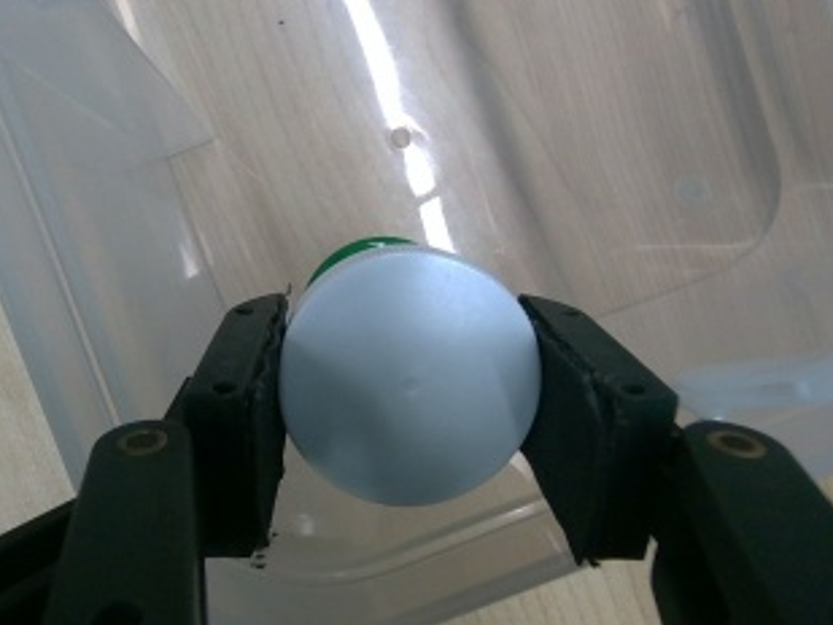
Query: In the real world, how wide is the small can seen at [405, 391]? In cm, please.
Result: 4 centimetres
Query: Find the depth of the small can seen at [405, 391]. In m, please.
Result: 0.09 metres
